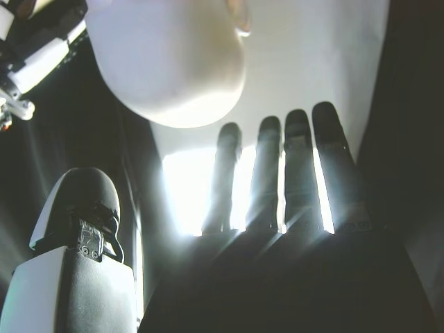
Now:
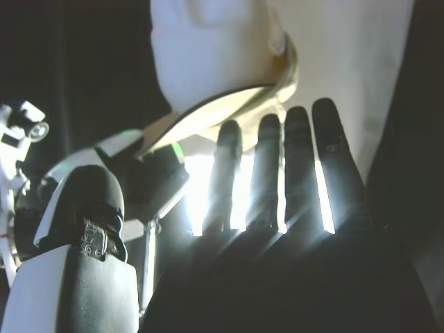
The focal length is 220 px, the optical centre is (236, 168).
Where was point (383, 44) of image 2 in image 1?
[363, 16]
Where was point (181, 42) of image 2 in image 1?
[119, 22]
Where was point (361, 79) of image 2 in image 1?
[342, 57]
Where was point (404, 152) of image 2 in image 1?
[392, 133]
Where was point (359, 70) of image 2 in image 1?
[340, 47]
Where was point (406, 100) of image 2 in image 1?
[391, 77]
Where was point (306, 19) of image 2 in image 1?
out of view
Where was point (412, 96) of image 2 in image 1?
[397, 72]
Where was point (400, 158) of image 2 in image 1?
[388, 139]
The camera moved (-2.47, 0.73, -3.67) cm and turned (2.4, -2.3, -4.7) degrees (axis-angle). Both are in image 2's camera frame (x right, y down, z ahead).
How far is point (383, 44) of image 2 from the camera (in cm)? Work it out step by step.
Match in image 1: (363, 16)
Lens distortion: too large to triangulate
Depth ≈ 43.6 cm
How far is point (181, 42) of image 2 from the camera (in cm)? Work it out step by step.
Match in image 1: (119, 22)
Lens distortion: too large to triangulate
Depth ≈ 22.9 cm
